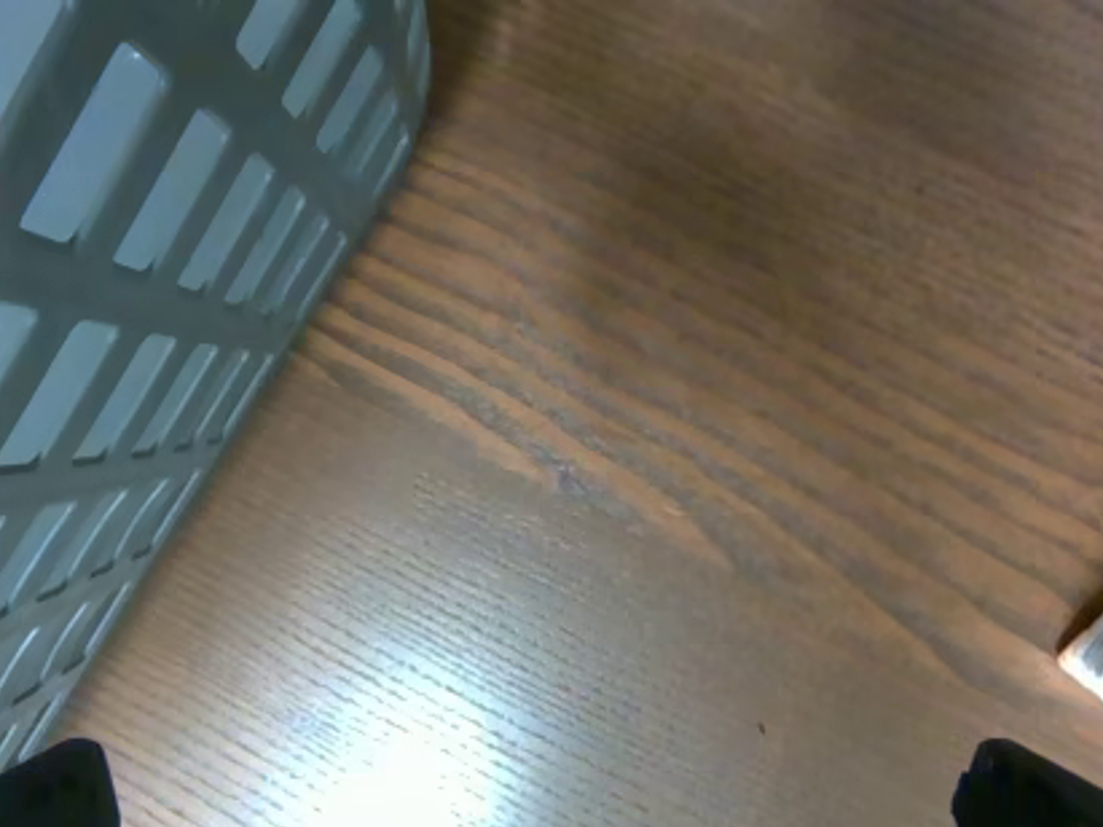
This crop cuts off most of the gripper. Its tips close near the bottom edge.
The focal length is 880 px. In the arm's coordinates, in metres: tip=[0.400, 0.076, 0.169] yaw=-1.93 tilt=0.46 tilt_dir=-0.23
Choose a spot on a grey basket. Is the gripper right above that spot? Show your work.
Grey basket: at (22, 200)
Spot straight below the gripper: (556, 592)
Offset right in the image ≈ -0.060 m
Offset up in the image ≈ 0.066 m
Image right, in the arm's axes = (cos(yaw), sin(yaw)) = (cos(-1.93), sin(-1.93)) = (-0.352, -0.936)
Image up, in the arm's axes = (-sin(yaw), cos(yaw)) = (0.936, -0.352)
Move = offset right × image right + offset up × image up = -0.060 × (-0.352, -0.936) + 0.066 × (0.936, -0.352) = (0.083, 0.033) m
New position = tip + move = (0.400, 0.076) + (0.083, 0.033) = (0.483, 0.109) m
Distance to move = √(0.083² + 0.033²) = 0.089 m
Lined up (within 0.02 m)? 0.089 ≥ 0.02, so no
